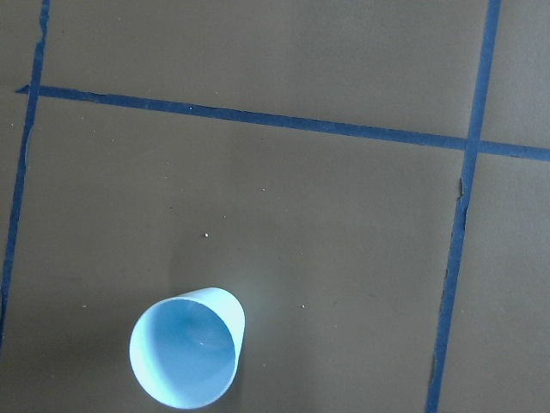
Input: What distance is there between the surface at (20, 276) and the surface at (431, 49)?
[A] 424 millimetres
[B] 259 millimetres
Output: A
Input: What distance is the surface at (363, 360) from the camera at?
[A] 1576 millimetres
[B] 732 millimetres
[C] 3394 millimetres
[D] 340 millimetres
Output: D
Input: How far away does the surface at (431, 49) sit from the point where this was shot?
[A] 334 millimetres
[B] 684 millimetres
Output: A
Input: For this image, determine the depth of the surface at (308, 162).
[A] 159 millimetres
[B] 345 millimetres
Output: B
